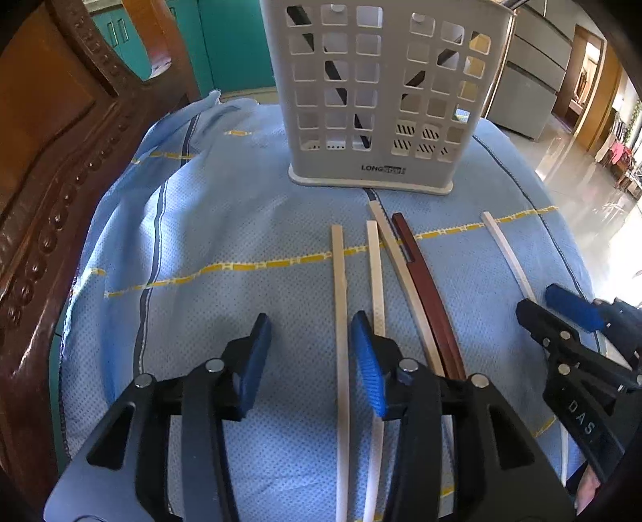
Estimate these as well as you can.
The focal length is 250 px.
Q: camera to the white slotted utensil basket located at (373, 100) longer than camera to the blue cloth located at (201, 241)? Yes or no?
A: No
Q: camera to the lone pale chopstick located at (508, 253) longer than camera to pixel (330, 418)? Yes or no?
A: Yes
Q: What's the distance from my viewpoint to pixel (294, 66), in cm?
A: Looks like 10.6 centimeters.
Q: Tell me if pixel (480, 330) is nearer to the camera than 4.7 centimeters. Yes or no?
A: No
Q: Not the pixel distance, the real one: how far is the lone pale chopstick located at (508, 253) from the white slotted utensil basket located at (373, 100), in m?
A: Looks like 0.140 meters.
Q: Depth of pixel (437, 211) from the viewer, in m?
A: I'd say 0.164 meters.
